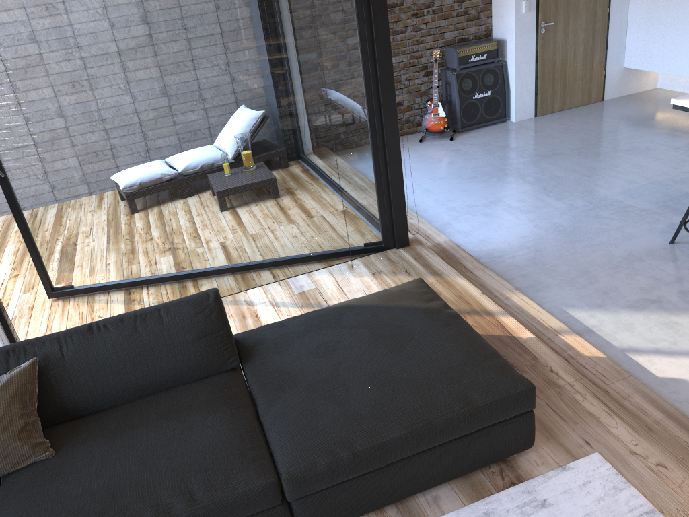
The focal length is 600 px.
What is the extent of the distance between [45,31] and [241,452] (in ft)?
9.11

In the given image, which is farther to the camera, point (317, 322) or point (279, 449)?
point (317, 322)

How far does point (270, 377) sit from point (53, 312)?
7.67 ft

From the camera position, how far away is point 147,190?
392 cm

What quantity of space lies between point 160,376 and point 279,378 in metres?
0.49

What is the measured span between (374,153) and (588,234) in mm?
1762

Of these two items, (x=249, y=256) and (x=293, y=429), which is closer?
(x=293, y=429)

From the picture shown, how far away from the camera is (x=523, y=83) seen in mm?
6955

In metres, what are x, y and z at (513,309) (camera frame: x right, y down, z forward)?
(0.99, 0.25, 3.49)

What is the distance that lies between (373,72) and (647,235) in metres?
2.30

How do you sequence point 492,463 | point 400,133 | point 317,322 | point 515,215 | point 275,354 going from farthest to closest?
point 400,133, point 515,215, point 317,322, point 275,354, point 492,463

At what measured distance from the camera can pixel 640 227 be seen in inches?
173

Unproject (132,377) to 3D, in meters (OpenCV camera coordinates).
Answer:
(-0.86, 0.44, 2.42)

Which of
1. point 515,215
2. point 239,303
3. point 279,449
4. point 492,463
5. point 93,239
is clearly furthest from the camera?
point 515,215

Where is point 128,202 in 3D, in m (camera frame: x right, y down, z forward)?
(-1.43, -0.43, 3.95)

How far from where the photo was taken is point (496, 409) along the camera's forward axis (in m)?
2.21

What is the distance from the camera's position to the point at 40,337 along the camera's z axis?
7.81 ft

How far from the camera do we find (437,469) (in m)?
2.24

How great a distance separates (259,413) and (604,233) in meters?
3.13

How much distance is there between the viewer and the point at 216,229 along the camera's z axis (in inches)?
160

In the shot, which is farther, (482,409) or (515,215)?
(515,215)

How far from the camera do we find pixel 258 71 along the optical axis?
361 centimetres

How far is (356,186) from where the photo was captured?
398 cm
